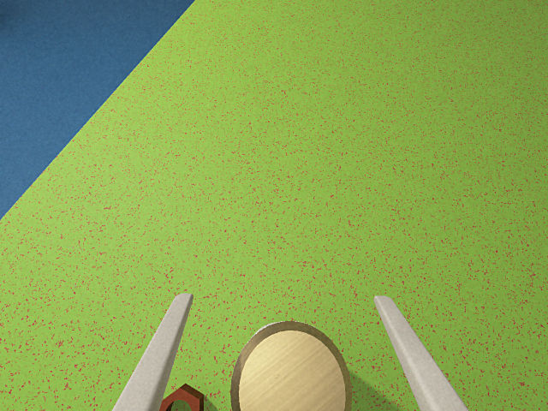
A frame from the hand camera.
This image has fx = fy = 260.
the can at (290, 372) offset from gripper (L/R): right 0.002 m
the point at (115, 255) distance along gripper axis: 0.128 m
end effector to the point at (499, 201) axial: 0.182 m
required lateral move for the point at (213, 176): left
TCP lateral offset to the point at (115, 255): left 0.163 m
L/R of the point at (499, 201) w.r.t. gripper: right
